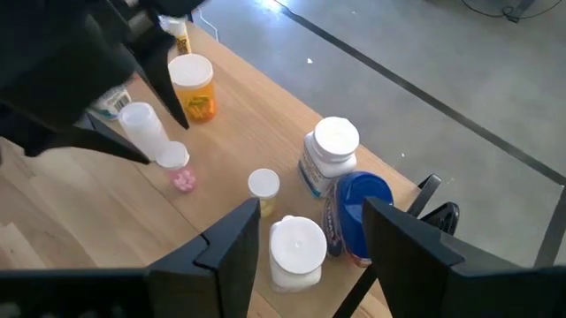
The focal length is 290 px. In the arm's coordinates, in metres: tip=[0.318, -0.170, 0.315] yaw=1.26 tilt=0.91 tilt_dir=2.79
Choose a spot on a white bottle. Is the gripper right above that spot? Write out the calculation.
White bottle: at (296, 253)
Going straight down, the gripper lands at: (296, 261)
Error right in the image: about 0.000 m
Error up in the image: about 0.005 m
Image right, in the arm's axes = (cos(yaw), sin(yaw)) = (cos(1.26), sin(1.26)) = (0.306, 0.952)
Image up, in the arm's axes = (-sin(yaw), cos(yaw)) = (-0.952, 0.306)
Move = error right * image right + error up * image up = 0.000 * (0.306, 0.952) + 0.005 * (-0.952, 0.306) = (-0.005, 0.002) m
Goal = tip + move = (0.318, -0.170) + (-0.005, 0.002) = (0.313, -0.168) m
Length of the move = sqrt((-0.005)^2 + 0.002^2) = 0.005 m
Lined up (within 0.02 m)? 0.005 < 0.02, so yes
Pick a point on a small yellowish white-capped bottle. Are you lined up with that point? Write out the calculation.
Small yellowish white-capped bottle: at (263, 187)
Going straight down, the gripper lands at: (296, 261)
Error right in the image: about -0.025 m
Error up in the image: about 0.064 m
Image right, in the arm's axes = (cos(yaw), sin(yaw)) = (cos(1.26), sin(1.26)) = (0.306, 0.952)
Image up, in the arm's axes = (-sin(yaw), cos(yaw)) = (-0.952, 0.306)
Move = error right * image right + error up * image up = -0.025 * (0.306, 0.952) + 0.064 * (-0.952, 0.306) = (-0.069, -0.004) m
Goal = tip + move = (0.318, -0.170) + (-0.069, -0.004) = (0.249, -0.174) m
Length of the move = sqrt((-0.069)^2 + (-0.004)^2) = 0.069 m
Lined up (within 0.02 m)? 0.069 >= 0.02, so no
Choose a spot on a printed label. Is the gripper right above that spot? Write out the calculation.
Printed label: at (313, 174)
Going straight down, the gripper lands at: (296, 261)
Error right in the image: about 0.021 m
Error up in the image: about 0.089 m
Image right, in the arm's axes = (cos(yaw), sin(yaw)) = (cos(1.26), sin(1.26)) = (0.306, 0.952)
Image up, in the arm's axes = (-sin(yaw), cos(yaw)) = (-0.952, 0.306)
Move = error right * image right + error up * image up = 0.021 * (0.306, 0.952) + 0.089 * (-0.952, 0.306) = (-0.078, 0.047) m
Goal = tip + move = (0.318, -0.170) + (-0.078, 0.047) = (0.240, -0.123) m
Length of the move = sqrt((-0.078)^2 + 0.047^2) = 0.091 m
Lined up (within 0.02 m)? 0.091 >= 0.02, so no
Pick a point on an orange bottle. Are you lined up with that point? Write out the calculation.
Orange bottle: at (192, 86)
Going straight down, the gripper lands at: (296, 261)
Error right in the image: about -0.099 m
Error up in the image: about 0.169 m
Image right, in the arm's axes = (cos(yaw), sin(yaw)) = (cos(1.26), sin(1.26)) = (0.306, 0.952)
Image up, in the arm's axes = (-sin(yaw), cos(yaw)) = (-0.952, 0.306)
Move = error right * image right + error up * image up = -0.099 * (0.306, 0.952) + 0.169 * (-0.952, 0.306) = (-0.191, -0.043) m
Goal = tip + move = (0.318, -0.170) + (-0.191, -0.043) = (0.127, -0.213) m
Length of the move = sqrt((-0.191)^2 + (-0.043)^2) = 0.196 m
Lined up (within 0.02 m)? 0.196 >= 0.02, so no
